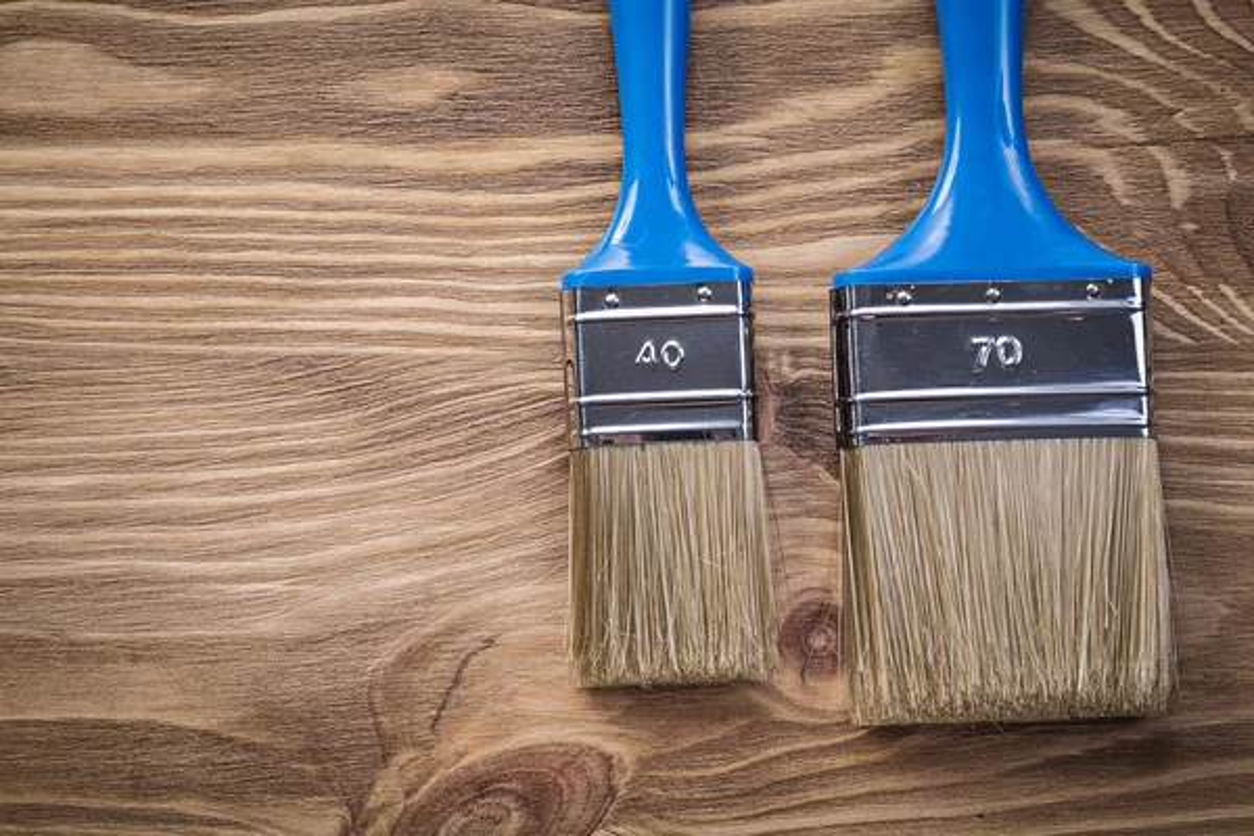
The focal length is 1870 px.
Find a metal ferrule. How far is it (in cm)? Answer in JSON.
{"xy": [991, 362], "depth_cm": 41.9}
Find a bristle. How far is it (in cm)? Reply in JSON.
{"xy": [1008, 582], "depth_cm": 41.3}
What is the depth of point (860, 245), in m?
0.44
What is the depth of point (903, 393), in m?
0.42
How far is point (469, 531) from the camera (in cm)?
44.4
